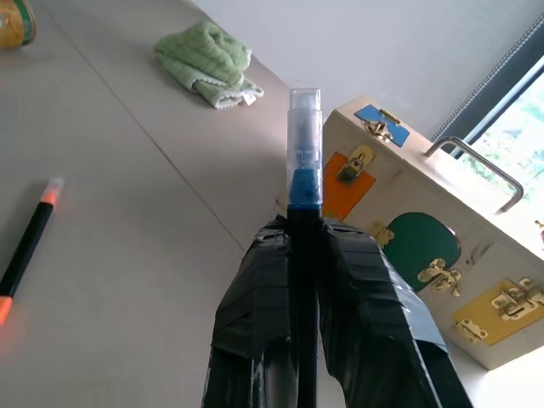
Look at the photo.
depth at the blue pen located at (303, 200): 9.8 centimetres.
the spot at (512, 222) camera range: 30.4 centimetres.
farther from viewpoint the spot at (270, 137) vs the spot at (54, 308): The spot at (270, 137).
camera-to-spot at (463, 257) distance: 30.4 centimetres.
